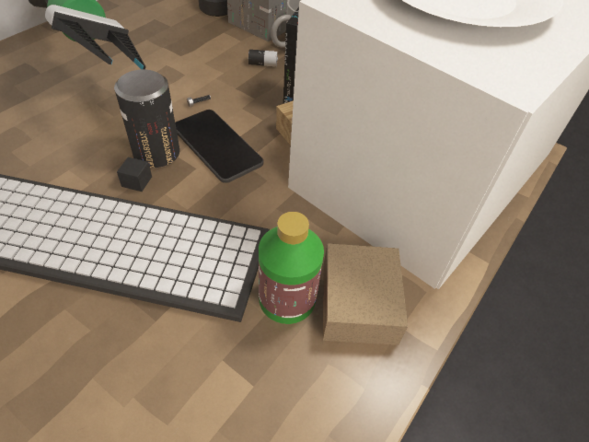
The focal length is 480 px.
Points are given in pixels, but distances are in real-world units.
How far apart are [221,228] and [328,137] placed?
0.174 m

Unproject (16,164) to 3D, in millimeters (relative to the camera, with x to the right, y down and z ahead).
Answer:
(-387, -79, 676)

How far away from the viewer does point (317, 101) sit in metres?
0.535

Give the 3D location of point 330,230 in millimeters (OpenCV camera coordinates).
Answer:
(48, 13, 630)

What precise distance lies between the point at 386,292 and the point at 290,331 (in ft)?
0.380

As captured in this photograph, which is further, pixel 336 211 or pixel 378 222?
pixel 336 211

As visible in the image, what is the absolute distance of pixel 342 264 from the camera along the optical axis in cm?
54.1

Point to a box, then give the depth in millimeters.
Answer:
(363, 295), 517 millimeters

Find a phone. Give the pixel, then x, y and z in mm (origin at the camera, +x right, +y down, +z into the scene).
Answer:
[218, 145], at (-112, -111, 711)

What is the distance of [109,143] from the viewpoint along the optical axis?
0.714m

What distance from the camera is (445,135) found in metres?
0.442

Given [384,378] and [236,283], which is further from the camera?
[236,283]

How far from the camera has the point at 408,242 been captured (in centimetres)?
56.5

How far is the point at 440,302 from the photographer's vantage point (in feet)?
1.863

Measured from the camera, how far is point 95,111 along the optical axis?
2.486 ft

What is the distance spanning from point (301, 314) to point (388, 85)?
0.848 ft

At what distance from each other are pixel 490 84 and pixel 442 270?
0.754 ft

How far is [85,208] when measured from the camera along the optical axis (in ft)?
2.002

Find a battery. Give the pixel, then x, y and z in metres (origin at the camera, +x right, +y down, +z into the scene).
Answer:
(262, 58), at (-0.056, -0.286, 0.846)

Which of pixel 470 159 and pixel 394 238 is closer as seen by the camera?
pixel 470 159

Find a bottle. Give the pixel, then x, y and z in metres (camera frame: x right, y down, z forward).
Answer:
(289, 269), at (-0.005, 0.047, 0.464)
